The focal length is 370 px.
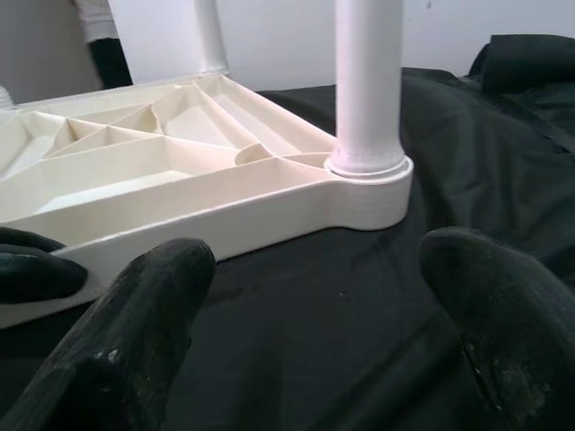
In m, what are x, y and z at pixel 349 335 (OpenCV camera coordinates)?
(0.024, 0.050, 0.147)

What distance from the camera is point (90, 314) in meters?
0.064

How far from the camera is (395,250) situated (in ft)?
0.635

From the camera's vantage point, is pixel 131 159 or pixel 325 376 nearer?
pixel 325 376

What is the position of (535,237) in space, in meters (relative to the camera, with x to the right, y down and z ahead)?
(0.132, 0.014, 0.194)

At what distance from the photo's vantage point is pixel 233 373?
137 millimetres

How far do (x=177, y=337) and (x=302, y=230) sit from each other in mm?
137

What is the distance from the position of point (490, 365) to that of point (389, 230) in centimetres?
14.2

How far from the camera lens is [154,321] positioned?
6.7 centimetres

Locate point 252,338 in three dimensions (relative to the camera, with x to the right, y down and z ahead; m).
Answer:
(-0.015, 0.053, 0.150)

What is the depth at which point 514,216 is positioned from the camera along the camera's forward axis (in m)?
0.212

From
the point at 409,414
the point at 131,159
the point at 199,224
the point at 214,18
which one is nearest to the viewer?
the point at 409,414

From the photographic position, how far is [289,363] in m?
0.139

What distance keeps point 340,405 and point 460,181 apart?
181mm

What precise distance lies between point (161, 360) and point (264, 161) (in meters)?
0.164

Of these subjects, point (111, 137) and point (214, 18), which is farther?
point (214, 18)

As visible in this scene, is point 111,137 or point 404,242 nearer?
point 404,242

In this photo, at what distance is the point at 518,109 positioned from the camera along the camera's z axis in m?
0.390

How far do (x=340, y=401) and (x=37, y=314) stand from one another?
0.140 meters

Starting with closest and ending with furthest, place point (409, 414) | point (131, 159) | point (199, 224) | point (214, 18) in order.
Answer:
point (409, 414) < point (199, 224) < point (131, 159) < point (214, 18)

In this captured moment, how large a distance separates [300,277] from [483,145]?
7.70 inches

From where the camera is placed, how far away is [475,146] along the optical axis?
280 mm

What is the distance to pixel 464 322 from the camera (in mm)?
80
